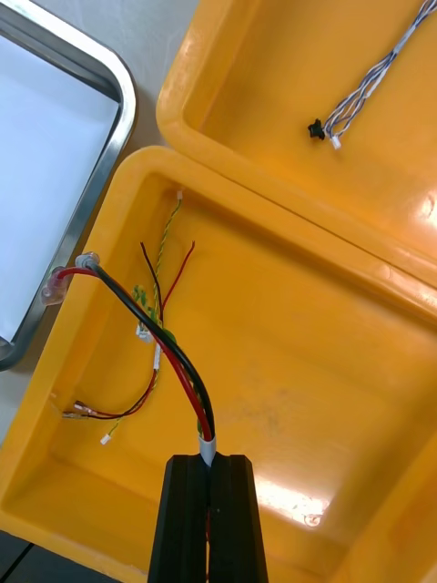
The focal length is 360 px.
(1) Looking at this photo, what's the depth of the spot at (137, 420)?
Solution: 0.320 m
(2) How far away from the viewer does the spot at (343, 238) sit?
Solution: 0.218 m
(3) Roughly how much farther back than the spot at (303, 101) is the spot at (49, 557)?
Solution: 0.133 m
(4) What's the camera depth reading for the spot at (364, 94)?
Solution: 0.253 m
